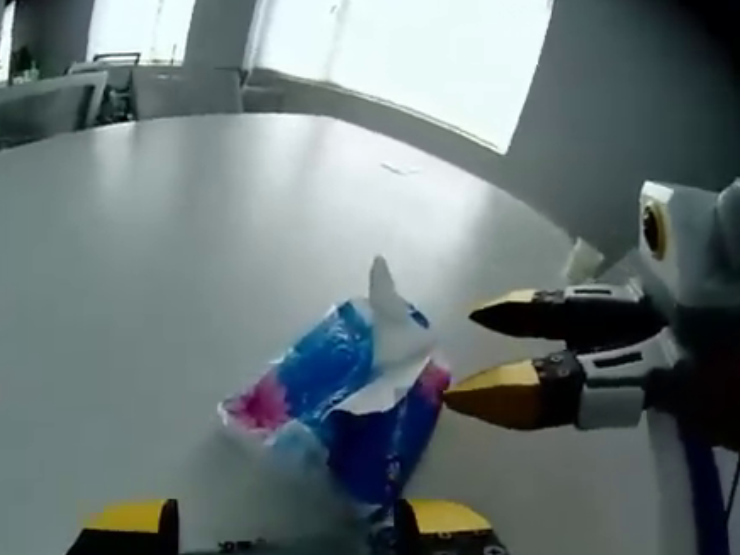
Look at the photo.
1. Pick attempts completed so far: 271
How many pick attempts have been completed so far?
So far, 271 pick attempts have been completed.
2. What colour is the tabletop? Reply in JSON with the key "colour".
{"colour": "white"}
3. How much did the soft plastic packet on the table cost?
Can't tell from the photo.
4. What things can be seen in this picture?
A crumpled plastic tissue pack, a large table, robot gripper fingers, chairs and bright windows are in view.
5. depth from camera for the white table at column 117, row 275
It's roughly 0.244 metres from the lens.
